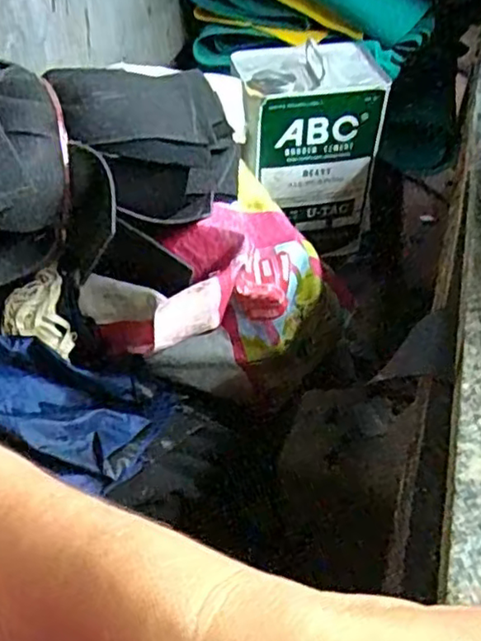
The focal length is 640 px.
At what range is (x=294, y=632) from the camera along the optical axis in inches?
5.99

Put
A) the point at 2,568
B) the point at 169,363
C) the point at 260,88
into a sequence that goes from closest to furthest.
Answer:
the point at 2,568 → the point at 169,363 → the point at 260,88

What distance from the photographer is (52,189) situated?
487 mm

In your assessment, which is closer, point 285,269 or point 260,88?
point 285,269

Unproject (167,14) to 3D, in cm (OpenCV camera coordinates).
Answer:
(-10.1, -42.5, 89.4)

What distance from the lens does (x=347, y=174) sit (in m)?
0.717

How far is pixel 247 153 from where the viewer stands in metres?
0.678

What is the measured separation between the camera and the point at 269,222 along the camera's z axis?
1.882 ft

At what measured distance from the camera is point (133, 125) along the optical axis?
503 millimetres

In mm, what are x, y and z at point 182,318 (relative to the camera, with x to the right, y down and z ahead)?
(-41, -2, 463)

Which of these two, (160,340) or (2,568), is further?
(160,340)

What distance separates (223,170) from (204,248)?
92mm

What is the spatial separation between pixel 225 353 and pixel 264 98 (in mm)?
259

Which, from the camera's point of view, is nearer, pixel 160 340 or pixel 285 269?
pixel 160 340

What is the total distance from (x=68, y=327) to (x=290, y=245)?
212 millimetres

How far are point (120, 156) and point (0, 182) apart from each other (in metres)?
0.097

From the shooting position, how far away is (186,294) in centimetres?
47.4

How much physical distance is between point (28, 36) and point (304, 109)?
0.285 m

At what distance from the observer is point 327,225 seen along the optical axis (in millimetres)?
771

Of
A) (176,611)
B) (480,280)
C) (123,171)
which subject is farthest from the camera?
(123,171)

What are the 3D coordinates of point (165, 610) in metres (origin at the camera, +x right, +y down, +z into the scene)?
(-0.019, 0.073, 0.164)

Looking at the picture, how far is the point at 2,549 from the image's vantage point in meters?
0.212
